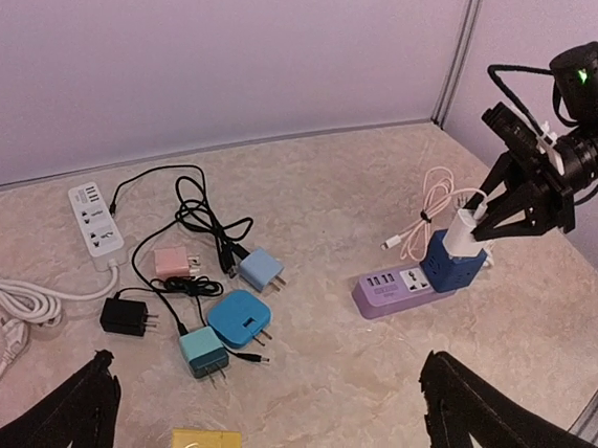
Q: In the camera image, which way does the gripper travel when it goes straight from the white power strip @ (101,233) over to the free universal socket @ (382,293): right or left?
A: right
Q: If you stood behind the lens, would the white power strip be on your right compared to the free universal socket?
A: no
Q: Treating the picture as a map oriented with south at the top, which is further south: the plug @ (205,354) or the white power strip?
A: the white power strip
Q: After exchanging the two side halves of this picture, would the right half contain the plug?
A: yes
Q: If fog creeps into the image from the top edge, which of the white power strip or the plug is swallowed first?
A: the white power strip
